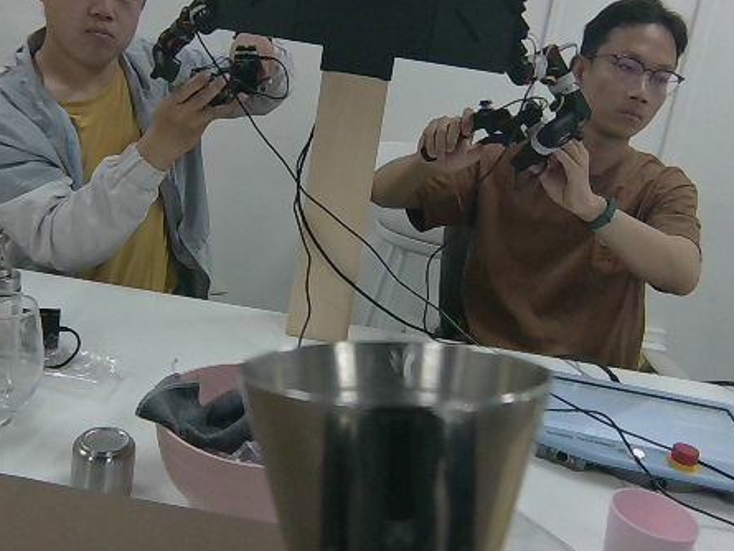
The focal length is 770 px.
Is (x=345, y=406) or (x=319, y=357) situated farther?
(x=319, y=357)

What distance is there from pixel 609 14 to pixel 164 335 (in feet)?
3.477

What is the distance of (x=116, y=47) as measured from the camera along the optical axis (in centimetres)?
123.9

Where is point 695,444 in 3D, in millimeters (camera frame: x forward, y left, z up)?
(978, -401, -206)

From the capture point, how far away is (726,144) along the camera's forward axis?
2410mm

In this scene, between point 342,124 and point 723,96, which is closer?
point 342,124

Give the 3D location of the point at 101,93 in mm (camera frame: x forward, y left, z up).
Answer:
(1303, 464, 318)

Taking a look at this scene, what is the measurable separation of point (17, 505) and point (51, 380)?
38.5 cm

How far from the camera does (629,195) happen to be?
156.2 cm

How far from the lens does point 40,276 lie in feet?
3.958

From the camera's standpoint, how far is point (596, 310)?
5.096 feet

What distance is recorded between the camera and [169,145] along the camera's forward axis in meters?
1.191

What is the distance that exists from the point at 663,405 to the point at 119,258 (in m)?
0.917

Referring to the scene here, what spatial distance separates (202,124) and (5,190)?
1.089 feet

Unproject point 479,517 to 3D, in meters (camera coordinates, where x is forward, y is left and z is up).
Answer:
(0.210, -0.030, -0.064)

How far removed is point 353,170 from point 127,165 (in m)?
0.369

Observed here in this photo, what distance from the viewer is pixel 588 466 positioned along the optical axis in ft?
3.055

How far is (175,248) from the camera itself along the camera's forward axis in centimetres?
148.4

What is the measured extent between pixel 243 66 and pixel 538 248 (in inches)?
28.12

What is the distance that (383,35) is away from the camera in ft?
3.375

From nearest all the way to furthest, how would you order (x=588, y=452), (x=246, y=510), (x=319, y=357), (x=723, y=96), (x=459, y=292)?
(x=319, y=357), (x=246, y=510), (x=588, y=452), (x=459, y=292), (x=723, y=96)

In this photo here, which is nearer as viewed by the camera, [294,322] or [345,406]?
[345,406]

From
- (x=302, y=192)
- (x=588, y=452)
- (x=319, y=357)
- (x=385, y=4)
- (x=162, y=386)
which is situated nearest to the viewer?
(x=319, y=357)
